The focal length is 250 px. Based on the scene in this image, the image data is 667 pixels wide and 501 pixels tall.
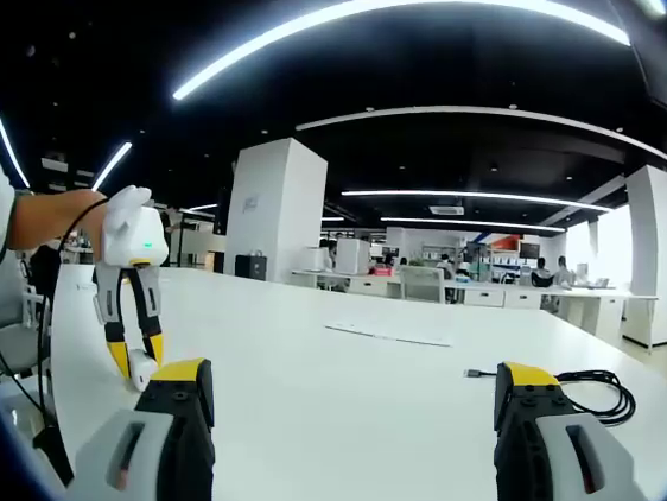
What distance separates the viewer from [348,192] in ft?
17.20

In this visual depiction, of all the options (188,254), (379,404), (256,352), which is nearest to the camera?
(379,404)

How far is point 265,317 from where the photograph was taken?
2.051ft

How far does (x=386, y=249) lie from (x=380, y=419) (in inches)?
199.08

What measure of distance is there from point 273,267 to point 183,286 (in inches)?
87.64

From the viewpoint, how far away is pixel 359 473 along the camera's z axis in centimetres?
13.6

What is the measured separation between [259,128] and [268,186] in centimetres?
90.8

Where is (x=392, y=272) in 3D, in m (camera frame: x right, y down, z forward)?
(0.793, 0.297, 3.325)

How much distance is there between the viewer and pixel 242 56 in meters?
1.59

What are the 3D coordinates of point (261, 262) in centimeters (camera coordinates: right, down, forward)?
(-91.9, 15.5, 312.1)

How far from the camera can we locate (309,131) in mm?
3314

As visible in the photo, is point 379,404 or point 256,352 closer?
point 379,404

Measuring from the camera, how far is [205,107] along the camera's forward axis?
2621 millimetres

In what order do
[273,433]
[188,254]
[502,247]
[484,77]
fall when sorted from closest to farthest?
[273,433] → [484,77] → [502,247] → [188,254]

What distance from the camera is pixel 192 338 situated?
394 mm

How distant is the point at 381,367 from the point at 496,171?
4412mm

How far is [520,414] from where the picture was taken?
0.05 meters

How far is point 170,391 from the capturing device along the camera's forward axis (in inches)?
2.74

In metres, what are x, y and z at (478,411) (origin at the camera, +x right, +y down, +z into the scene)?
(0.163, 0.185, 0.208)

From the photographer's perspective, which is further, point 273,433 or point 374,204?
point 374,204

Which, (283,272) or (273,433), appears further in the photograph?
(283,272)

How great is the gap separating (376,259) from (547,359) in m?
4.90

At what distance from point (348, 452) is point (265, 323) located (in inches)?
17.48
